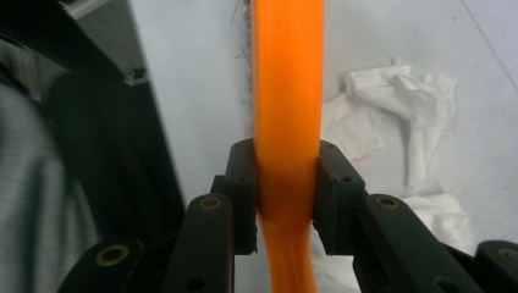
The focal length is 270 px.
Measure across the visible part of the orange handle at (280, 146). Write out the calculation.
Physical size ≈ 2.1 cm
Edges: (255, 146), (318, 146)
Size in pixels = 318 − 255 = 63 px
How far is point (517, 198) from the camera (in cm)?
13.5
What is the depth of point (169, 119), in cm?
18.2
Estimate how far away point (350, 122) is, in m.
0.153
